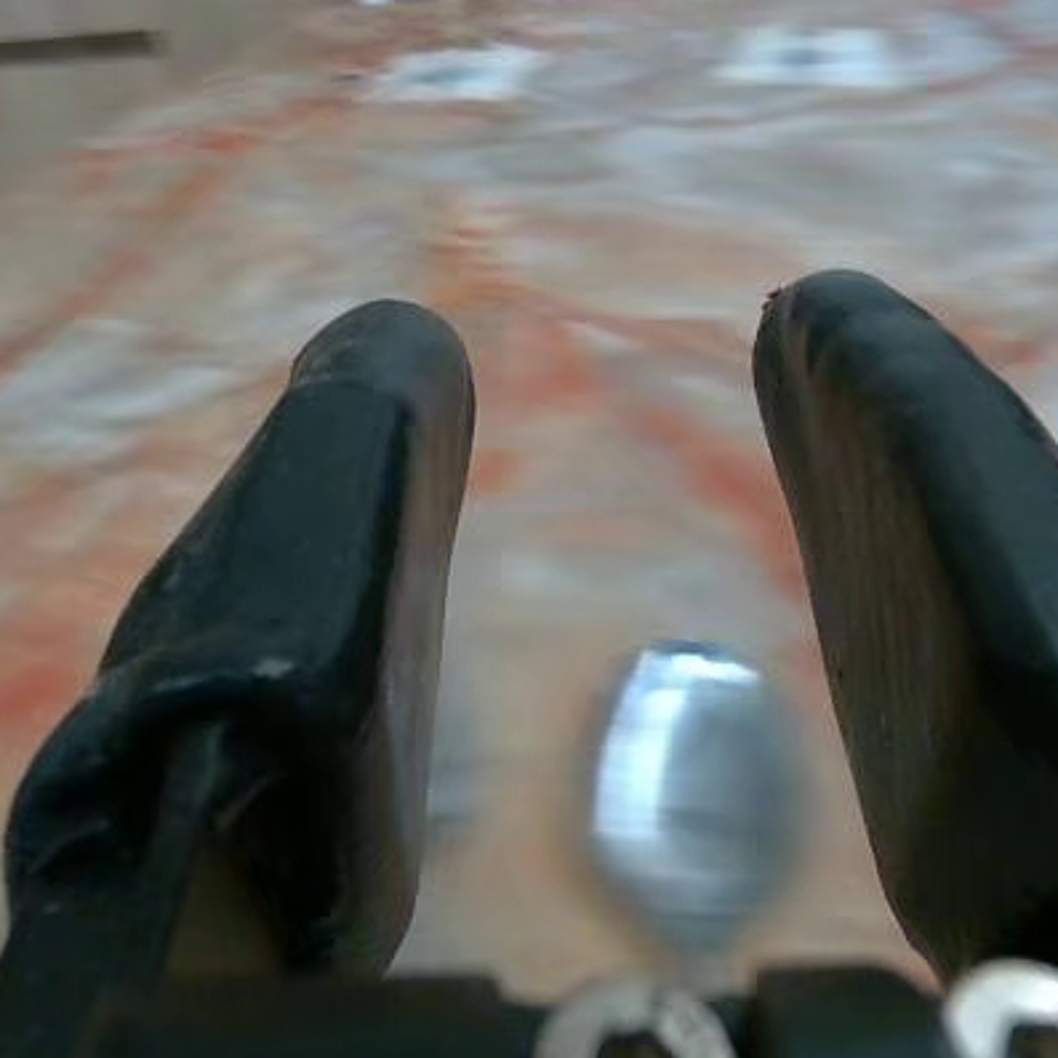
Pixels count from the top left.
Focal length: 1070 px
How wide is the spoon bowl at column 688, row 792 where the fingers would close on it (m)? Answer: The breadth of the spoon bowl at column 688, row 792 is about 0.036 m.
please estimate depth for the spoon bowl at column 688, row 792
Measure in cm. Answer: Seen from the camera, the spoon bowl at column 688, row 792 lies at a depth of 18.6 cm.
